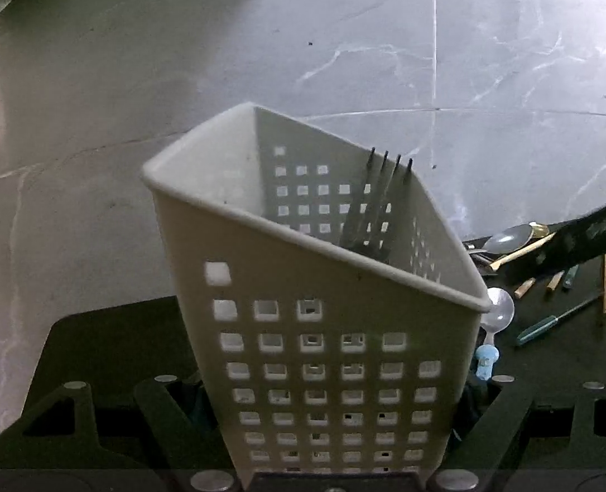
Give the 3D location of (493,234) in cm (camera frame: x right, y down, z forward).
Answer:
(20.5, -1.3, 41.8)

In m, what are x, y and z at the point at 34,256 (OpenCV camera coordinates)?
(-0.227, 0.008, 0.300)

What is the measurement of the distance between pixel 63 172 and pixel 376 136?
25.6cm

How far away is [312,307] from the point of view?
0.091 meters

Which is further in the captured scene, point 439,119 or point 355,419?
point 439,119

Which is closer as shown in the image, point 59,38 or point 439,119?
point 59,38

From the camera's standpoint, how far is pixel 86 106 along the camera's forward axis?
0.267 metres

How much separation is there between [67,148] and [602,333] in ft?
1.422

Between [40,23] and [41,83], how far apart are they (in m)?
0.047

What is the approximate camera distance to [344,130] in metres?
0.330

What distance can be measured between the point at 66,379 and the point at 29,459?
240 millimetres

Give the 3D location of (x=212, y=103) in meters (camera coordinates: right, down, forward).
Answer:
(-0.069, -0.106, 0.294)

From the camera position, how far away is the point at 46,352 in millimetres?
284

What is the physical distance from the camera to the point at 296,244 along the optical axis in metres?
0.084

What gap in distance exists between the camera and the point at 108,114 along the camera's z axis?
0.901 ft

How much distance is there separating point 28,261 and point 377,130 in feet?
1.045

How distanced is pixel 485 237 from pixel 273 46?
0.942 ft

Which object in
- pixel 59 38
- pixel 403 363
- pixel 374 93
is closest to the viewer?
pixel 403 363

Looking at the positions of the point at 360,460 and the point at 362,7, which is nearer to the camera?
the point at 360,460

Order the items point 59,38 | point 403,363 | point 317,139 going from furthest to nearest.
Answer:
point 59,38
point 317,139
point 403,363

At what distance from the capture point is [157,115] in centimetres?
28.6

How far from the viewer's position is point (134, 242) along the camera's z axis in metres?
0.322

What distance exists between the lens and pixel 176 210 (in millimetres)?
83
